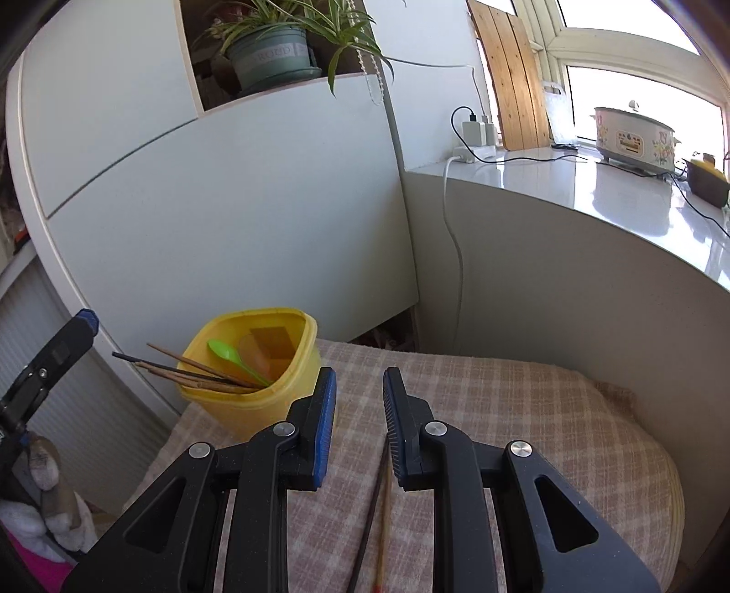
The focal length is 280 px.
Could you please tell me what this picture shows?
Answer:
It shows a dark two-fingered gripper over a checked cloth, with a yellow tub of sticks and a green spoon on the left and two thin sticks lying on the cloth.
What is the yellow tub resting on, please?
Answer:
A checked cloth
Can you tell how far pixel [276, 292] is from the camera in millimetres? A rough figure will do.
Answer:
About 487mm.
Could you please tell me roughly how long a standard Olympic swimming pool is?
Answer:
50 metres
how far away is the point seen at [228, 219] from the camera in this shot
I need it in millimetres. A rough figure will do.
Answer:
Close to 388mm.
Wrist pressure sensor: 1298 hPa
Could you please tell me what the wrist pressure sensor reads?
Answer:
The wrist pressure sensor reads 1298 hPa.
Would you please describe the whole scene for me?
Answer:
A checked cloth lies beneath the open jaws of a gripper, with two thin sticks on it and a yellow tub holding more sticks and a green spoon. Behind it are pale panels, with a potted plant on a high shelf. On the right, a white pot-like appliance with a lid stands on a glossy ledge by a bright window.
Could you work out the distance between the point seen at [228, 219] and the yellow tub seen at [256, 413] in millimetres? A rough figure will do.
Answer:
Looks like 307mm.
